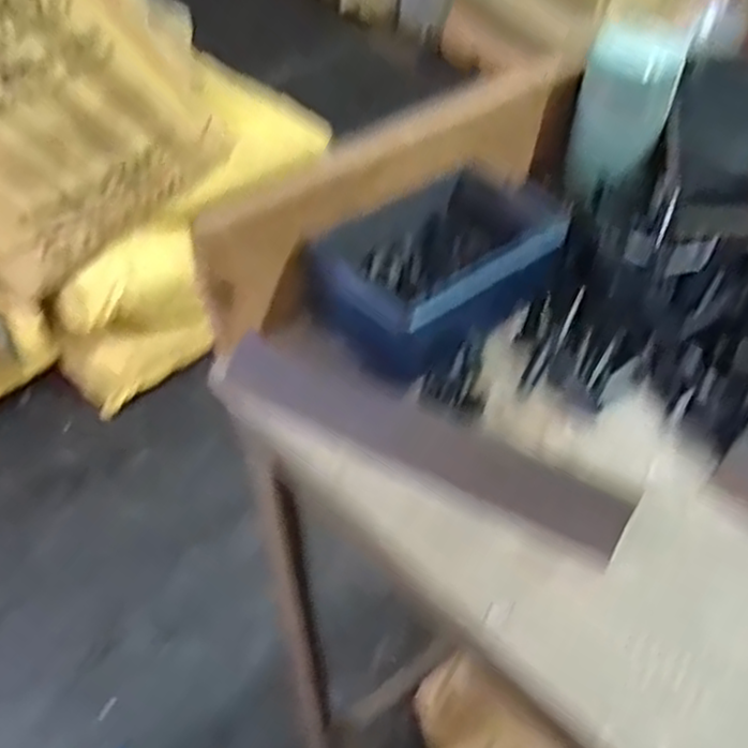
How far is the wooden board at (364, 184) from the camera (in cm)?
53.3
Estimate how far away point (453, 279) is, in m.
0.482
